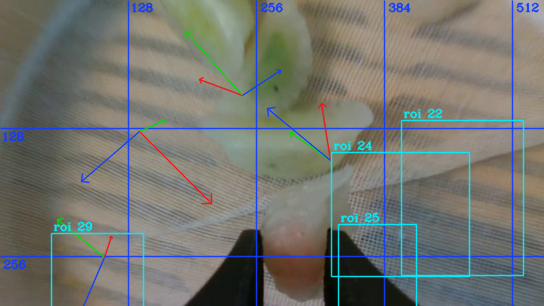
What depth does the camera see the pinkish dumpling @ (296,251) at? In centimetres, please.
10.8
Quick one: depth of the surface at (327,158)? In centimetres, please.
16.0
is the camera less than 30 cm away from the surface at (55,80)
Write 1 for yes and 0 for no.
1
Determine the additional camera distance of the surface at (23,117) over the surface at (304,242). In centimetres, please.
10.0
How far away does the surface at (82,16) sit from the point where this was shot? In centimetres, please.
19.9
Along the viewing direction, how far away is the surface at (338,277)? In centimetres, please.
9.3
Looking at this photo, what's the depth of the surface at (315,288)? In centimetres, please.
11.2
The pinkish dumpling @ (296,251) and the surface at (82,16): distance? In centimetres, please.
17.2
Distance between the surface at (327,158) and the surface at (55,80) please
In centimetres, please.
14.6
